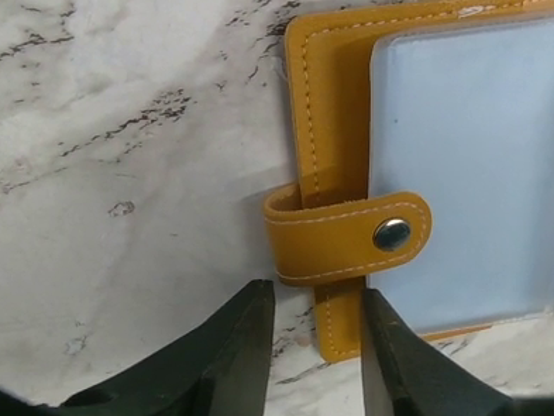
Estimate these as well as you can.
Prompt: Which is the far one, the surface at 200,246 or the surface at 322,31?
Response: It would be the surface at 200,246.

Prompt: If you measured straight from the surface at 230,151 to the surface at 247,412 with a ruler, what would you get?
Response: It comes to 6.3 centimeters.

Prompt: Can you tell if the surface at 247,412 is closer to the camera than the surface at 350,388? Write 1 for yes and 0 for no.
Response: 1

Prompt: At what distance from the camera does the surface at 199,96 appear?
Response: 13.1 centimeters from the camera.

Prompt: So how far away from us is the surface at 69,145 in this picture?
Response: The depth is 13.0 centimeters.

